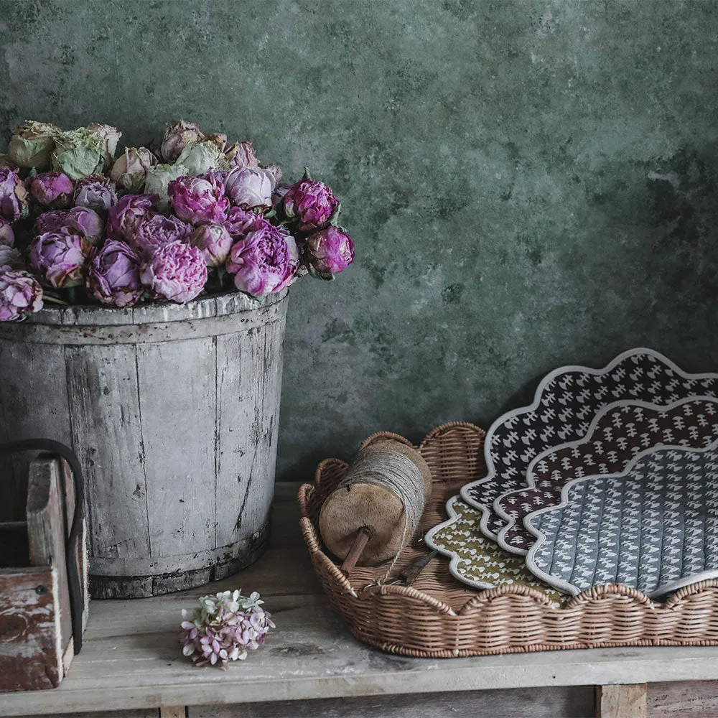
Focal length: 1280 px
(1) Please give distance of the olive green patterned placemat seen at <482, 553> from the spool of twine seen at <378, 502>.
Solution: Straight-line distance, the olive green patterned placemat seen at <482, 553> to the spool of twine seen at <378, 502>: 13 cm.
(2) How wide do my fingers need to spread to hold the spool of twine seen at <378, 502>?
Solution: The breadth of the spool of twine seen at <378, 502> is about 9 cm.
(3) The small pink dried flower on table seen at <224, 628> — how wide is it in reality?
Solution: In reality, the small pink dried flower on table seen at <224, 628> is 9 cm wide.
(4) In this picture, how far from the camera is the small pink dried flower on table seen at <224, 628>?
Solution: Along the camera's viewing axis, the small pink dried flower on table seen at <224, 628> is 119 cm out.
